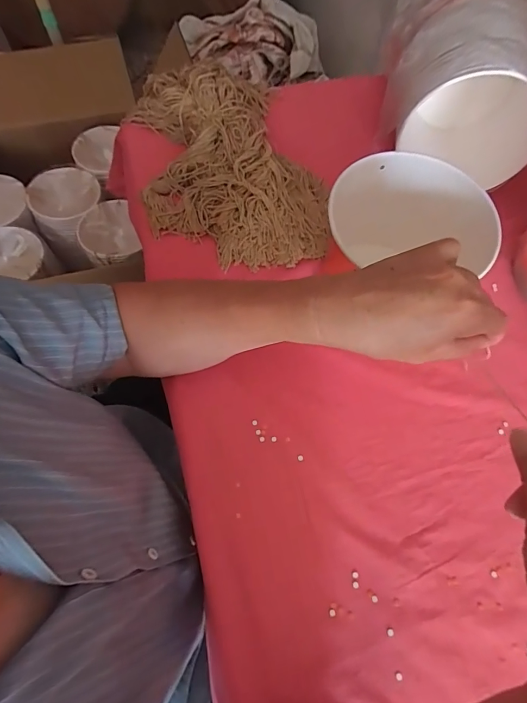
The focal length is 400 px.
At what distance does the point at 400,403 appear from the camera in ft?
1.44

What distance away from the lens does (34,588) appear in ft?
0.80

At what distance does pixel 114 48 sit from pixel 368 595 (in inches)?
50.40

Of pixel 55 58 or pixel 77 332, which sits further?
pixel 55 58

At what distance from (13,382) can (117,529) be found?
0.496 ft

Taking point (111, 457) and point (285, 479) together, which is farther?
point (285, 479)

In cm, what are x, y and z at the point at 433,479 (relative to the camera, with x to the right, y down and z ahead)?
(17.6, 13.3, 41.3)

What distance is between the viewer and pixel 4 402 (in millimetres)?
267

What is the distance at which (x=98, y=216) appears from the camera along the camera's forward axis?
2.990 ft

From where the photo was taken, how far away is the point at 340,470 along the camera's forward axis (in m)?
0.41

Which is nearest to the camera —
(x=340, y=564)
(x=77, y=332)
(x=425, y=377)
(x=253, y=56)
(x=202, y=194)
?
(x=77, y=332)

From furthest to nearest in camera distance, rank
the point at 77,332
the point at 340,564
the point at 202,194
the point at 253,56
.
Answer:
the point at 253,56 → the point at 202,194 → the point at 340,564 → the point at 77,332

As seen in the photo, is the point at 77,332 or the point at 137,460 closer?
the point at 77,332

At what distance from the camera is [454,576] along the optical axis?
1.232ft

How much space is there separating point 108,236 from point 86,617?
31.41 inches

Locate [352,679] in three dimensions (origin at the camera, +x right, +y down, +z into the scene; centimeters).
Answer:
(7.6, 28.2, 34.3)

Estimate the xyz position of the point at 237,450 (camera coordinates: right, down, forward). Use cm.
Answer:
(-2.8, 10.4, 42.1)

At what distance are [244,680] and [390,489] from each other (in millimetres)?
216

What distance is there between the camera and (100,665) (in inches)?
10.66

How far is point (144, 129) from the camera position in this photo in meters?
0.59

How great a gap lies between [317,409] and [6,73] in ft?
3.94

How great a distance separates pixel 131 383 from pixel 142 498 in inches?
14.66

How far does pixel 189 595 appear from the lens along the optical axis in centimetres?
40.5
